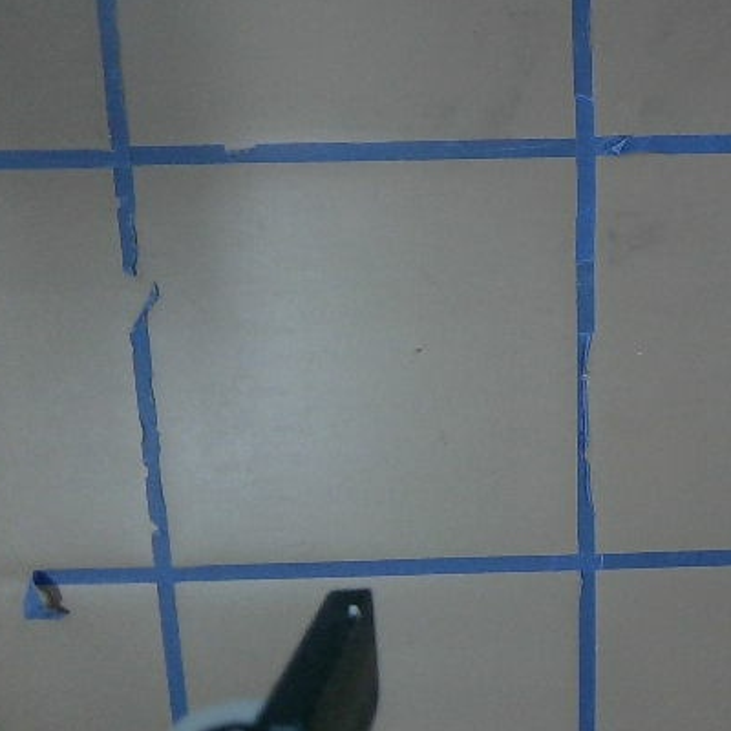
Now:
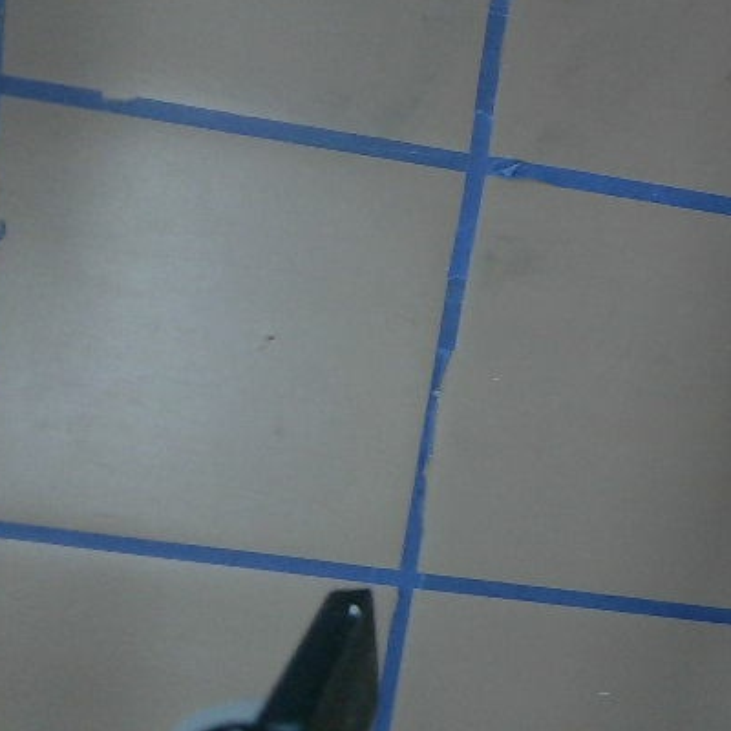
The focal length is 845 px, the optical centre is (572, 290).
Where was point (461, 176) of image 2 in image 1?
[572, 162]
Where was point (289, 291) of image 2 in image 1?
[428, 303]
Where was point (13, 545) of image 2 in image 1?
[214, 588]
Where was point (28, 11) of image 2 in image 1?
[146, 83]
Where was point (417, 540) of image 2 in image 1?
[589, 523]
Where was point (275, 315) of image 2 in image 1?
[418, 328]
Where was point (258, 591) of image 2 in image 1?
[446, 596]
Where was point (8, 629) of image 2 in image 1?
[221, 668]
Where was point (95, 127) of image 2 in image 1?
[224, 179]
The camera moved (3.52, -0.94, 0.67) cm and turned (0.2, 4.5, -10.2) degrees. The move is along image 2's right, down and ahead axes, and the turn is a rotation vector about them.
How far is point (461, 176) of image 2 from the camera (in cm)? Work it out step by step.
In image 1: (572, 162)
Lens distortion: small
Corrected for the turn = (572, 162) rotated by (-0.2, -4.5, 10.2) degrees = (528, 161)
Disparity in x = 528 - 461 = 67 px
Pixels from centre = 528 - 572 = -44 px
Depth = (focal length * move right - pixels from centre * move ahead) / disparity = (845 * 3.52 - (-44) * 0.67) / 67 = (2974.4 - (-29.48)) / 67 = 3003.88 / 67 = 44.8 cm
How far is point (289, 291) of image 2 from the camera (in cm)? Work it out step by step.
In image 1: (428, 303)
Lens distortion: small
Corrected for the turn = (428, 303) rotated by (-0.2, -4.5, 10.2) degrees = (359, 274)
Disparity in x = 359 - 289 = 70 px
Pixels from centre = 359 - 572 = -213 px
Depth = (focal length * move right - pixels from centre * move ahead) / disparity = (845 * 3.52 - (-213) * 0.67) / 70 = (2974.4 - (-142.71)) / 70 = 3117.11 / 70 = 44.5 cm
